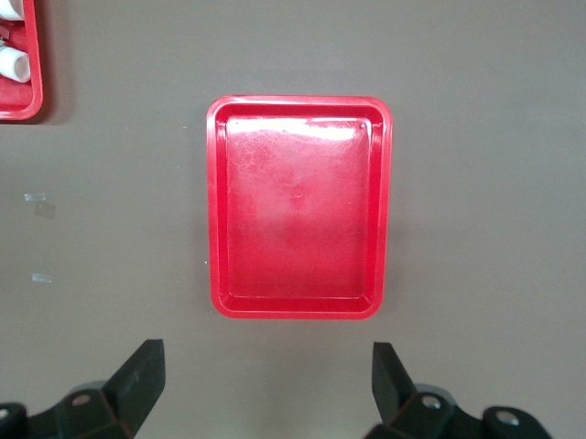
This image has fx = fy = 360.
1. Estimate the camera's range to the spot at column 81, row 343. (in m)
approximately 0.589 m
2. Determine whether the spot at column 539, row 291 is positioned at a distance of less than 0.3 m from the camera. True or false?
false
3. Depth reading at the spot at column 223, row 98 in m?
approximately 0.497 m
